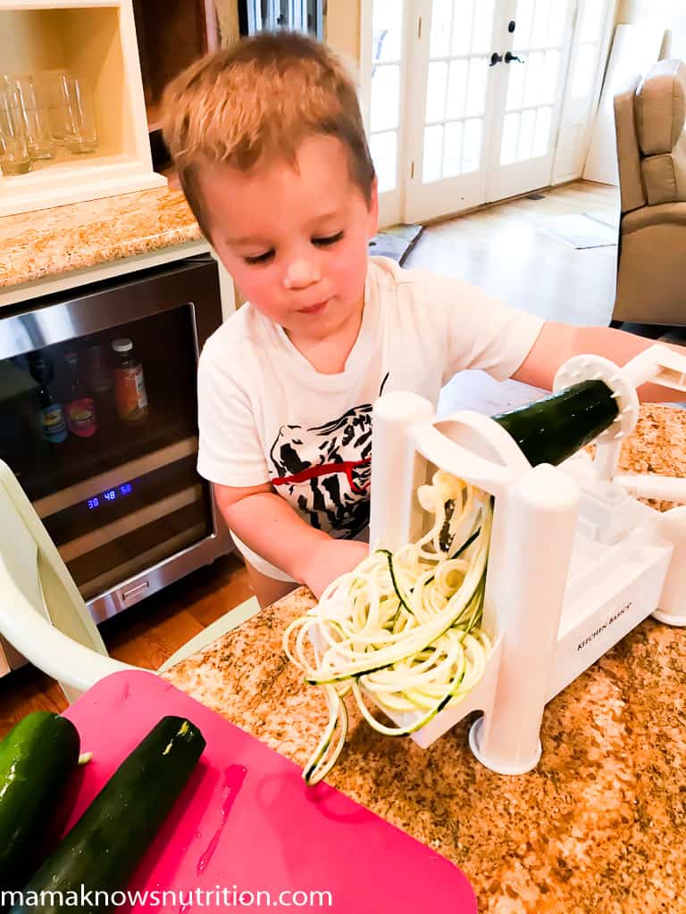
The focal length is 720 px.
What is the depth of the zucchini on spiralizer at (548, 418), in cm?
50.8
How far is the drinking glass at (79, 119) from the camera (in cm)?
171.4
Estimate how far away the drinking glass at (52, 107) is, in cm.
169.4
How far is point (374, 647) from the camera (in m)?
0.46
